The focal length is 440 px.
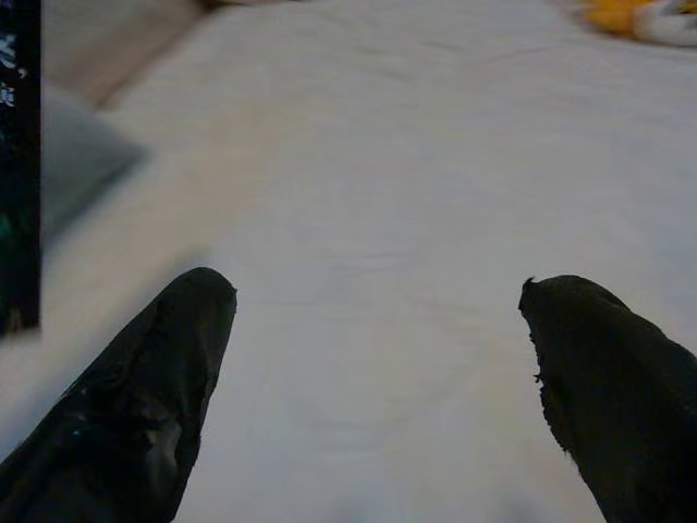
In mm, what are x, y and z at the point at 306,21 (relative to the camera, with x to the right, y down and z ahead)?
(-82, -462, 850)

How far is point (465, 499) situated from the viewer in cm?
21.3

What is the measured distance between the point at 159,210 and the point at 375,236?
214mm

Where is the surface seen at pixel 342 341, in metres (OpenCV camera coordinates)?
(-0.004, 0.053, 0.285)

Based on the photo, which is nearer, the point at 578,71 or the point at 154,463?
the point at 154,463

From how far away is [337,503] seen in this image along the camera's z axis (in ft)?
0.724

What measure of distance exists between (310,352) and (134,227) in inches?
9.07

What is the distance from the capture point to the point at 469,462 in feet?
0.730

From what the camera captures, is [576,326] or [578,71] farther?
[578,71]

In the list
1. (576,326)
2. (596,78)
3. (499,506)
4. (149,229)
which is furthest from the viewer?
(596,78)

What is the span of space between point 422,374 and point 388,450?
0.049m

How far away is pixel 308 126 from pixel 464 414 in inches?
14.96

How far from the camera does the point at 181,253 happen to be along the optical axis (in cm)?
36.9

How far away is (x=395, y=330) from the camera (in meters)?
0.286

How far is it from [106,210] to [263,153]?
0.548ft

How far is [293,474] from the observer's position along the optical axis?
233 mm

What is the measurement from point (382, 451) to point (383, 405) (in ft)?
0.083

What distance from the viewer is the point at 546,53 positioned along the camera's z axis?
22.48 inches

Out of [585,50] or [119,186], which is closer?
[119,186]

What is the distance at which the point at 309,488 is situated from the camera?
0.227m

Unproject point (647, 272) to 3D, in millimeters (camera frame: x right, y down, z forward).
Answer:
(198, 9, 293)

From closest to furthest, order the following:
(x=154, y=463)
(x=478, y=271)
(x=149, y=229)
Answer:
(x=154, y=463), (x=478, y=271), (x=149, y=229)

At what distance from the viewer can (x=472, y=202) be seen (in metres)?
0.372
